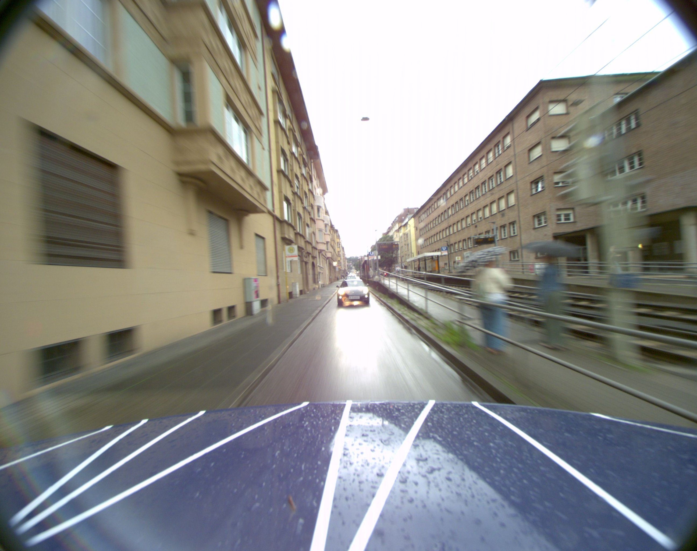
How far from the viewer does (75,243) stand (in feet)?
12.9

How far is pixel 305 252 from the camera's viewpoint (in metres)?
22.2

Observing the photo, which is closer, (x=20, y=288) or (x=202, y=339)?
(x=20, y=288)

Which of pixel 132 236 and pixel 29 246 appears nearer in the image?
pixel 29 246

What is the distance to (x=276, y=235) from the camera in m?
14.5

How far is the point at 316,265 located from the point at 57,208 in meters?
26.2

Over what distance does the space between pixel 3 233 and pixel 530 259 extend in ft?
24.3

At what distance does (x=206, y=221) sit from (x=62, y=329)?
472cm

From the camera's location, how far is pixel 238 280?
934cm

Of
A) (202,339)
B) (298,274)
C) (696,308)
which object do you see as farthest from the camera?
(298,274)

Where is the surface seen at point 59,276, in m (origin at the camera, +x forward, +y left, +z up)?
(3.67, 4.36, 0.02)

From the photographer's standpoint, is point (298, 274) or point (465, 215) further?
point (465, 215)

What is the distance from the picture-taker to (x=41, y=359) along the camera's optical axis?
10.9ft

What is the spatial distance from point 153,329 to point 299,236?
15197 mm

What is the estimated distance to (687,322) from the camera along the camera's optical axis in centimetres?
647

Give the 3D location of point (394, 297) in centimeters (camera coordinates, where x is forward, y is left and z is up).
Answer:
(1215, -223, -95)

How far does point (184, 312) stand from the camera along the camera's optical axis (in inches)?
246

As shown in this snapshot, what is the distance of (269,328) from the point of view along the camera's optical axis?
305 inches

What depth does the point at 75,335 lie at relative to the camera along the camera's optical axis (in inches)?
149

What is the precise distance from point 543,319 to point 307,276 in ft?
67.2

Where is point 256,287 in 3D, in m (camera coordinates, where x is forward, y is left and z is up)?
(10.20, 3.87, -0.38)

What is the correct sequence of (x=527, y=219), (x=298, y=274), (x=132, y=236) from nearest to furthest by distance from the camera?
(x=132, y=236) < (x=298, y=274) < (x=527, y=219)

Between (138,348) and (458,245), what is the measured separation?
4434 cm
